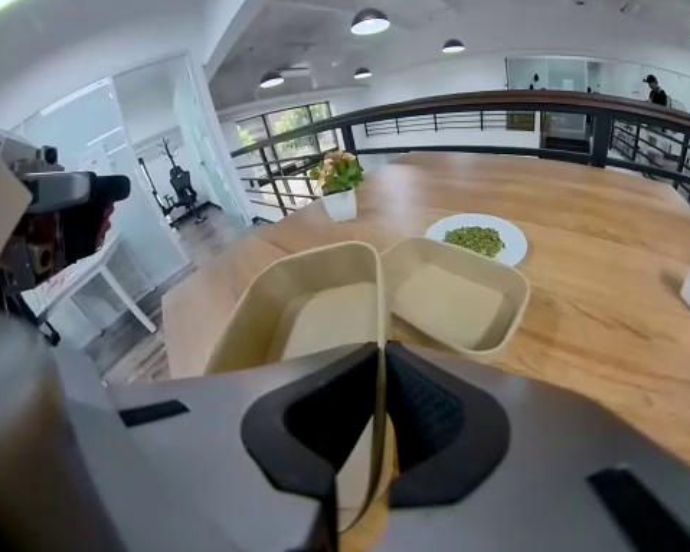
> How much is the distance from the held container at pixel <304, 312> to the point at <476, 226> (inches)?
11.6
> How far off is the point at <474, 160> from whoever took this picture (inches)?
22.5
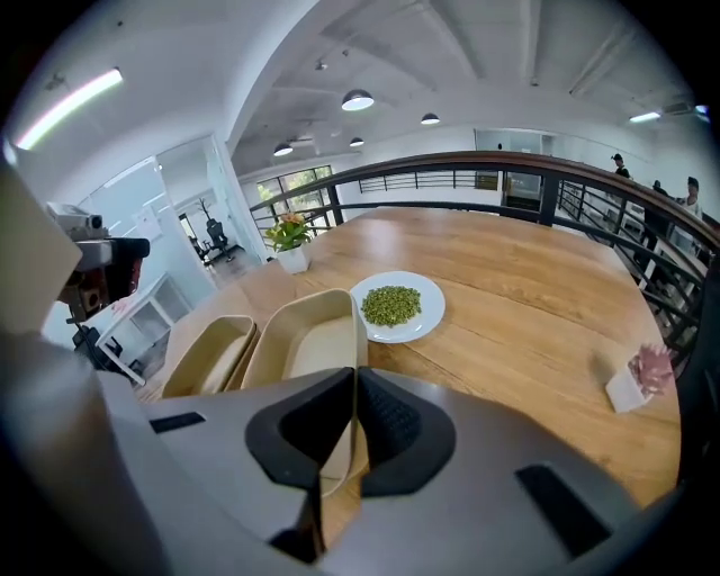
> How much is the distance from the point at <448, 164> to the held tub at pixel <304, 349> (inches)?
33.7
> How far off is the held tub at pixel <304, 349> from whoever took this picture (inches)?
7.0
